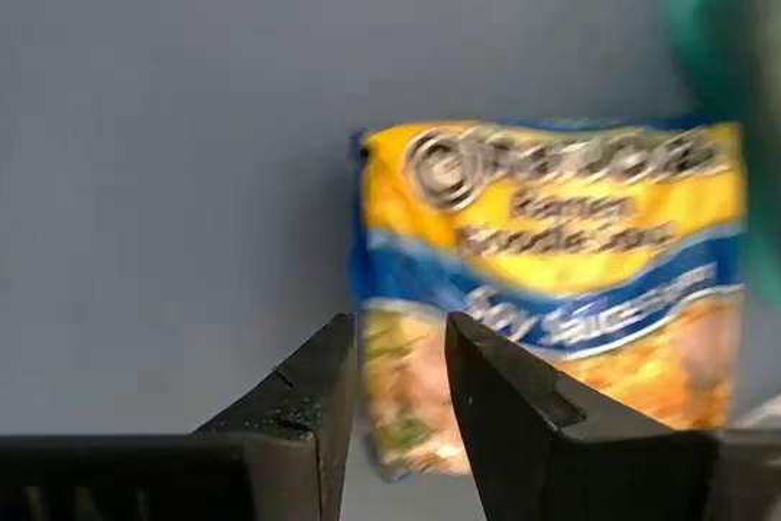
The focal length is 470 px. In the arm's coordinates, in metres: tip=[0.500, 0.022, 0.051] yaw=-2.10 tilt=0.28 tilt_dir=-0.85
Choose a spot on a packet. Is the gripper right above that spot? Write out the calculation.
Packet: at (553, 229)
Spot straight below the gripper: (399, 321)
Gap right in the image: about 0.042 m
Gap up in the image: about 0.025 m
Image right, in the arm's axes = (cos(yaw), sin(yaw)) = (cos(-2.10), sin(-2.10)) = (-0.505, -0.863)
Image up, in the arm's axes = (-sin(yaw), cos(yaw)) = (0.863, -0.505)
Move = gap right * image right + gap up * image up = 0.042 * (-0.505, -0.863) + 0.025 * (0.863, -0.505) = (0.000, -0.049) m
Target = tip + move = (0.500, 0.022) + (0.000, -0.049) = (0.500, -0.027) m
Distance to move = sqrt(0.000^2 + (-0.049)^2) = 0.049 m
Lined up (within 0.02 m)? 0.049 >= 0.02, so no
